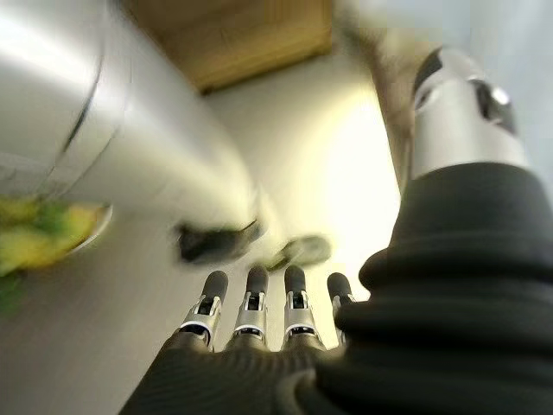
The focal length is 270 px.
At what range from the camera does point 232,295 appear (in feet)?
1.907

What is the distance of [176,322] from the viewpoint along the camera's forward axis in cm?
59.0

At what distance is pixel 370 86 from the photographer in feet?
2.106

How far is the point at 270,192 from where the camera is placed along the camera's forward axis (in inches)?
25.87

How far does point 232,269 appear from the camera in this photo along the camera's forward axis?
0.602 m

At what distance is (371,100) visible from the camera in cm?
63.0

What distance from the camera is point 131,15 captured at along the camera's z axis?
623 mm
